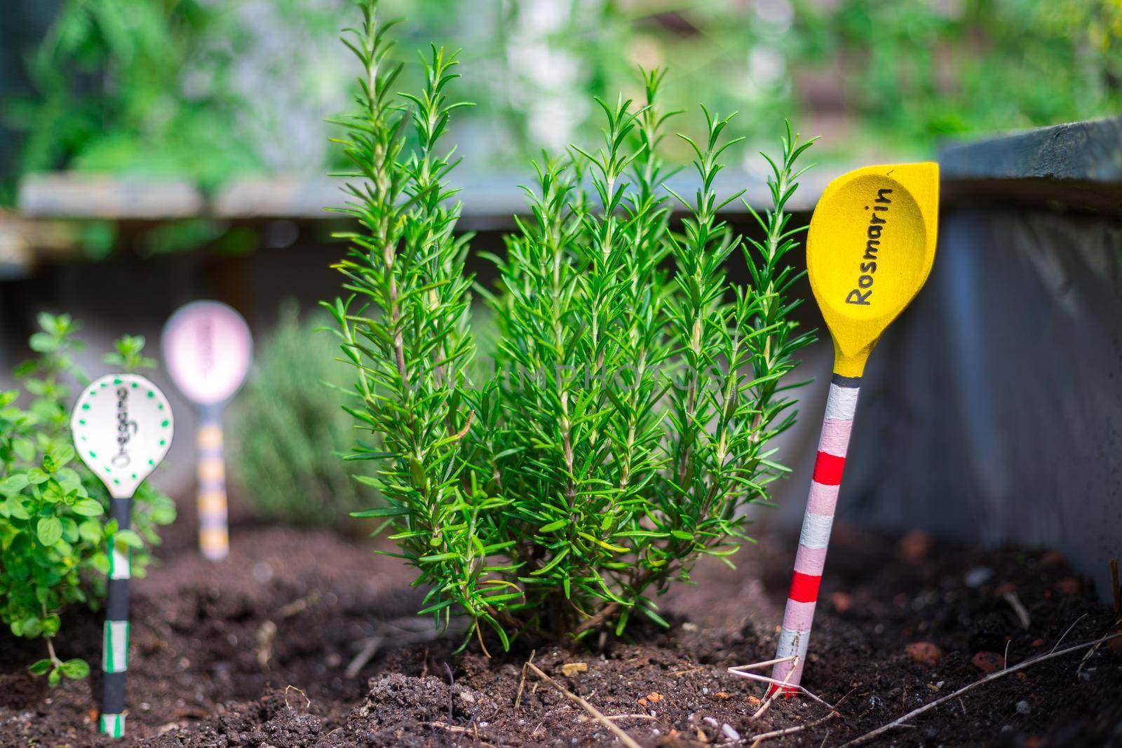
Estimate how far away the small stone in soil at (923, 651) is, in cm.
89.2
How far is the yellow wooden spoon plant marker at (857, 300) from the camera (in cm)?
81.0
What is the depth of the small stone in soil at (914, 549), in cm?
119.6
